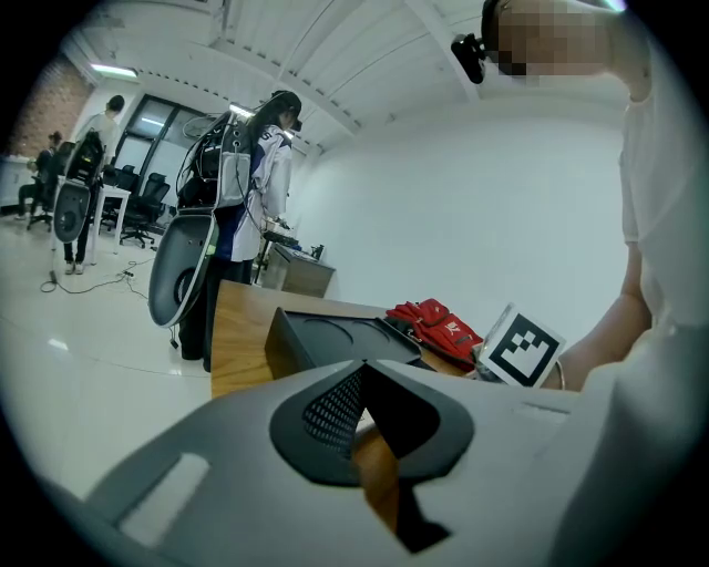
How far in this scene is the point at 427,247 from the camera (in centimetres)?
109.3

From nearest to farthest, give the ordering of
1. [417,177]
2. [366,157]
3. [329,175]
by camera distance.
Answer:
1. [417,177]
2. [366,157]
3. [329,175]

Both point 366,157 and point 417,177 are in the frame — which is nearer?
point 417,177

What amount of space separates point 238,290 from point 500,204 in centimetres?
135.1

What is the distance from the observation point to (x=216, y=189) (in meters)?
0.457

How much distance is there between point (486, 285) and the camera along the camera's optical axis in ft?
2.612

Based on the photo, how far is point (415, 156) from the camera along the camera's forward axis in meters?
1.285

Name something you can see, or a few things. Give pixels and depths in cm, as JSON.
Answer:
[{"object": "box", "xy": [332, 338], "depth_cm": 24.0}]

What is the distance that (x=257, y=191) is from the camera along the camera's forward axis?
0.614 meters

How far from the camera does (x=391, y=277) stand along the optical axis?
1.241m

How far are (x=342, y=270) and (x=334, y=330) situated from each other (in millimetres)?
1394

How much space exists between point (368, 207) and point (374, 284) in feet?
2.630

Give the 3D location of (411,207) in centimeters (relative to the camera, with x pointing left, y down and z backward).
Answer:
(-43.5, -59.5, -123.5)

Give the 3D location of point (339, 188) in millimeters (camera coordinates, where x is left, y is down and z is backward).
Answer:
(234, -1251, -2062)

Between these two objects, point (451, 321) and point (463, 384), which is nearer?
point (463, 384)

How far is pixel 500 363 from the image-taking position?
11.5 cm

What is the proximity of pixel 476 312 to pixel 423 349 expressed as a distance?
0.523 m

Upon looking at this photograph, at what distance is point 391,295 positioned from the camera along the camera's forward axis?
3.972 ft
